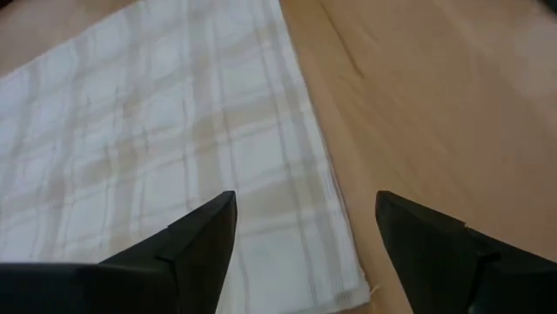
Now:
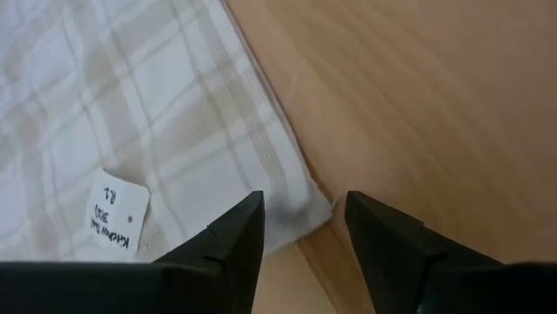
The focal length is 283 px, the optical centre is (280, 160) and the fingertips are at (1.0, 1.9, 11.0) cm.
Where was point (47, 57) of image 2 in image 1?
[161, 108]
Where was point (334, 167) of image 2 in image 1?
[379, 263]
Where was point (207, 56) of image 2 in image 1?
[296, 151]
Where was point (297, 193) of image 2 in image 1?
[348, 276]
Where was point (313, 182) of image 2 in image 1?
[362, 271]
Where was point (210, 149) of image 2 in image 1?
[282, 221]
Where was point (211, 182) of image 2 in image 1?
[277, 247]
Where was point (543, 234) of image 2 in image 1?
out of view
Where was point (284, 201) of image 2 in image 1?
[337, 281]
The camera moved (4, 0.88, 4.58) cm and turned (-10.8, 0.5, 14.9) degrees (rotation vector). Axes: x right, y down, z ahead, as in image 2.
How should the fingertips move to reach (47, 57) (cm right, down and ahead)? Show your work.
Match in image 1: (161, 108)
Lens distortion: small
Without the rotation = (161, 108) rotated by (10.8, -0.5, -14.9) degrees = (136, 86)
Shift in x = 136 − 47 = 89 px
Pixels from centre = 136 − 280 = -144 px
Depth = (focal length × move right − pixels from centre × move ahead) ÷ shift = (283 × 4 − (-144) × 4.58) ÷ 89 = (1132 − (-659.52)) ÷ 89 = 1791.52 ÷ 89 = 20.1 cm
Right of the camera ≈ -16.8 cm
Down from the camera ≈ -7.4 cm
Offset = (right, down, depth) − fingertips = (-16.8, -7.4, 20.1) − (1.0, 1.9, 11.0) = (-17.8, -9.3, 9.1) cm
Between the fingers? no
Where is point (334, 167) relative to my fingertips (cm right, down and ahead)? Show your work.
Match in image 1: (379, 263)
Lens distortion: small
Without the rotation = (379, 263) rotated by (10.8, -0.5, -14.9) degrees = (388, 179)
Shift in x = 388 − 334 = 54 px
Pixels from centre = 388 − 280 = 108 px
Depth = (focal length × move right − pixels from centre × move ahead) ÷ shift = (283 × 4 − 108 × 4.58) ÷ 54 = (1132 − 494.64) ÷ 54 = 637.36 ÷ 54 = 11.8 cm
Right of the camera = (x − centre x) × depth ÷ focal length = (334 − 280) × 11.8 ÷ 283 = 2.3 cm
Down from the camera = (y − centre y) × depth ÷ focal length = (167 − 160) × 11.8 ÷ 283 = 0.3 cm
Offset = (right, down, depth) − fingertips = (2.3, 0.3, 11.8) − (1.0, 1.9, 11.0) = (1.3, -1.6, 0.8) cm
Between the fingers? maybe
